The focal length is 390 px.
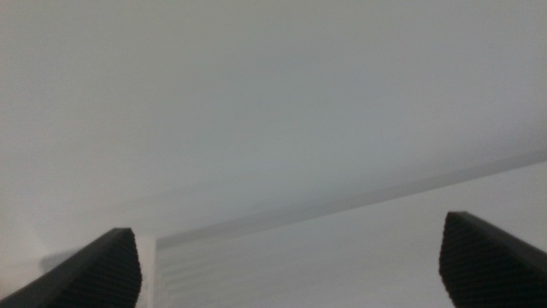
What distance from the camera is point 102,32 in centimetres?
45.8

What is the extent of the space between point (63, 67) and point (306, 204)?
0.414m

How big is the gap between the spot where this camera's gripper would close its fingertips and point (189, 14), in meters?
0.416

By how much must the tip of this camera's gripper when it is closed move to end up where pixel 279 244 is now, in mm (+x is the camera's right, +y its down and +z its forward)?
(0, 106, 473)

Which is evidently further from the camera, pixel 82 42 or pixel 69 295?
pixel 82 42

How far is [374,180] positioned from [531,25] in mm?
319

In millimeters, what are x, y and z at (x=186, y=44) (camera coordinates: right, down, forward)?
(-113, -139, 486)

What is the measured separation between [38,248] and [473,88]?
2.375 ft

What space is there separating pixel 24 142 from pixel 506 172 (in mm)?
718

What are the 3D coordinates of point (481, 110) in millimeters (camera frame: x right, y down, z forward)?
(325, -72, 619)

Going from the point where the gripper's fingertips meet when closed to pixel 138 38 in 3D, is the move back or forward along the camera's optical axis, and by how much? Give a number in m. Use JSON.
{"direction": "forward", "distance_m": 0.351}

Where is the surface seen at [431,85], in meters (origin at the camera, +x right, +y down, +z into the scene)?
(0.230, -0.105, 0.580)

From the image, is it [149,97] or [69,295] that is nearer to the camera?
[69,295]

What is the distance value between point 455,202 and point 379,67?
0.241 meters

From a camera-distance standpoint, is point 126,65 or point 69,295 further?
point 126,65

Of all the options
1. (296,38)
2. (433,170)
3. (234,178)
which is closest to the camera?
(296,38)

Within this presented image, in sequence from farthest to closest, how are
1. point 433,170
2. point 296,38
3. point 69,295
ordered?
point 433,170
point 296,38
point 69,295

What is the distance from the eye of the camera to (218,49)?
1.629 feet

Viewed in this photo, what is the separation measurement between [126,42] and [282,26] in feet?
0.631

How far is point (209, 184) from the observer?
2.014ft

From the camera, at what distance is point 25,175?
1.781ft

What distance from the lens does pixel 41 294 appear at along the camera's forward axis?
0.263 ft

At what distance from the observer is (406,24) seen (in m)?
0.523

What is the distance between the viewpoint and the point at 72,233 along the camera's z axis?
0.618 m

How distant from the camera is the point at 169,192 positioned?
60.8 centimetres

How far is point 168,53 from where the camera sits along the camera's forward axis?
487 millimetres

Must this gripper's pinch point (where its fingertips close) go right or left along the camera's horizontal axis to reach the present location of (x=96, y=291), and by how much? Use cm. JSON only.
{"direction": "left", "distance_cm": 4.8}
